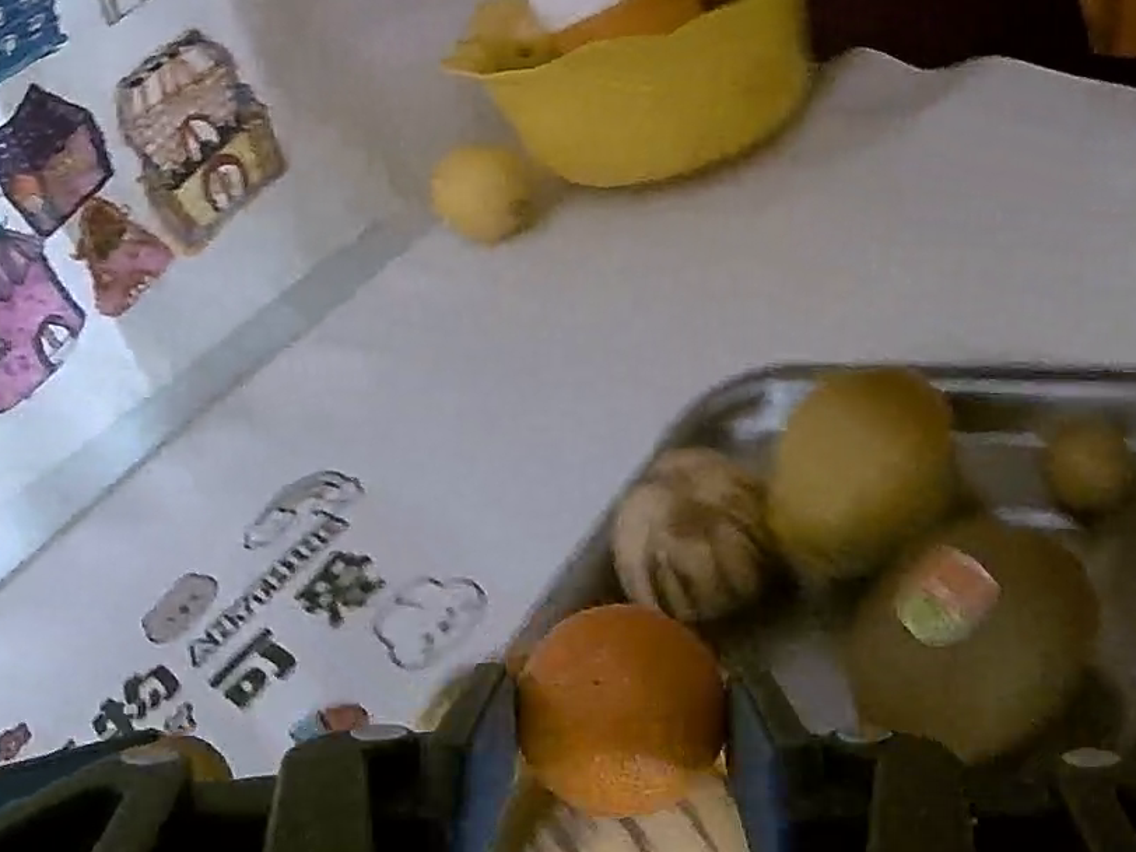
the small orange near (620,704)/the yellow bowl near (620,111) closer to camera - the small orange
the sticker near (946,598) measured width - 2.2 centimeters
